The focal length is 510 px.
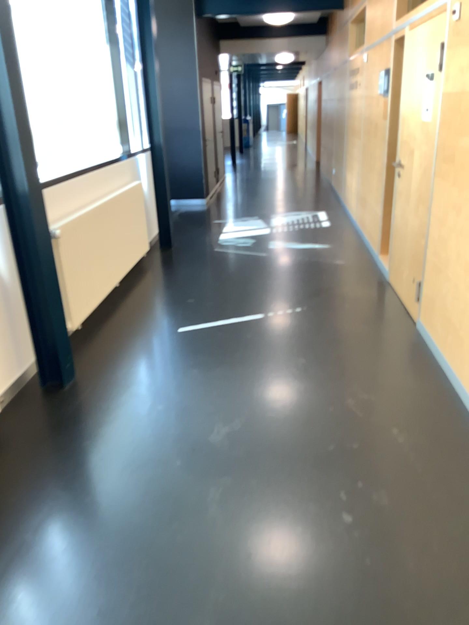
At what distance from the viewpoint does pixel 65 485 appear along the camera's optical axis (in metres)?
2.28

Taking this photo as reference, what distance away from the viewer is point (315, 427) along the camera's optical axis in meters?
2.64

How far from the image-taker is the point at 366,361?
3275 millimetres

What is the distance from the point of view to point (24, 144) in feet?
9.02

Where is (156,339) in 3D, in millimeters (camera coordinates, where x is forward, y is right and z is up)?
(3717, -557, -244)

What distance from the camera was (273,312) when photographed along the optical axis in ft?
13.4

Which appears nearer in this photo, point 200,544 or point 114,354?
point 200,544

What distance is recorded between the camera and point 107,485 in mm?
2271

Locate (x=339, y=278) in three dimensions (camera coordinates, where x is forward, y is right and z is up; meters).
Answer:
(4.77, 0.98, 0.25)

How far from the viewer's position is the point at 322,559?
6.09 ft

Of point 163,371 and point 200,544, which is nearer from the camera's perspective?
point 200,544

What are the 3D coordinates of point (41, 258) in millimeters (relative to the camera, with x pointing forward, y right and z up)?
(2863, -1068, 261)

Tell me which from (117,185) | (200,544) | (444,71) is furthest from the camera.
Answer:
(117,185)

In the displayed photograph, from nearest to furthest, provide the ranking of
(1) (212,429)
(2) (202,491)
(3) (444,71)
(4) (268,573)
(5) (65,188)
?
(4) (268,573) < (2) (202,491) < (1) (212,429) < (3) (444,71) < (5) (65,188)

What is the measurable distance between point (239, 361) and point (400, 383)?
1004 mm

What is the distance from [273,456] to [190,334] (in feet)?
5.00

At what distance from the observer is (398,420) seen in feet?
8.73

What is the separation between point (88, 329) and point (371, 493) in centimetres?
250

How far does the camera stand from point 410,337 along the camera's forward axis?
140 inches

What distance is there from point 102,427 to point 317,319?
1.88m

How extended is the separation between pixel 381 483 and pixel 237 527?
26.2 inches

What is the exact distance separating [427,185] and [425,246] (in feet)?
1.32

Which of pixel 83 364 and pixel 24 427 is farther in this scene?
pixel 83 364
